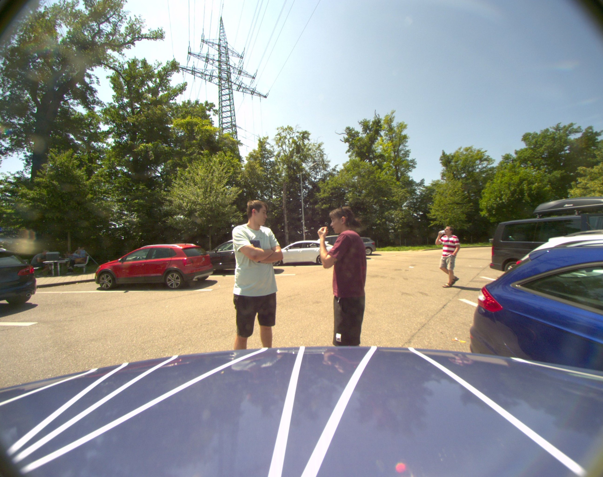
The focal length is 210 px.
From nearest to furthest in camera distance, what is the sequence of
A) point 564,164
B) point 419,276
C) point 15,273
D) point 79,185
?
point 15,273
point 419,276
point 79,185
point 564,164

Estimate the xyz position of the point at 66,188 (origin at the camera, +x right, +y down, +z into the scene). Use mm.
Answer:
(-14004, -3086, 12540)

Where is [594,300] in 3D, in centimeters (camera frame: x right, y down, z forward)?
(168, 34, 122)

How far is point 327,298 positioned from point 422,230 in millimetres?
37057

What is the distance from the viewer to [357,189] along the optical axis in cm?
3233

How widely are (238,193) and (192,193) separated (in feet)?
18.6

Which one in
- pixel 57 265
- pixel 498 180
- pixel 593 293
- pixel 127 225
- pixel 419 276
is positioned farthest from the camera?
pixel 498 180

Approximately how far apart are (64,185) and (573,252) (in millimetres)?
19660

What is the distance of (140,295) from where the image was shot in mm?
6788

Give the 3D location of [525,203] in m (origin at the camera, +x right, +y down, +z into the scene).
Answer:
(24.47, -4.05, 23.22)

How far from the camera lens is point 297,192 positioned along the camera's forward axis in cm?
3336

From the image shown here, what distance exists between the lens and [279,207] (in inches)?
1102

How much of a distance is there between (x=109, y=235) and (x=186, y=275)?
65.1 ft

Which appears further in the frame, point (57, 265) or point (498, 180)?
point (498, 180)

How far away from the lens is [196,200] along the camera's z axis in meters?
14.9

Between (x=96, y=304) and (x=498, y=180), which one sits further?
(x=498, y=180)

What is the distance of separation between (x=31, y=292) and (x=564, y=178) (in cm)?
7740

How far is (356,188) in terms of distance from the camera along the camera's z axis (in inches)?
1143

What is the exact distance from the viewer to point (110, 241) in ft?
62.2

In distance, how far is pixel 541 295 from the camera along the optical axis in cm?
145

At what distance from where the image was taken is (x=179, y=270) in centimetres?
681

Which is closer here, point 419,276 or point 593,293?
point 593,293

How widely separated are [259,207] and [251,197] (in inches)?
82.7
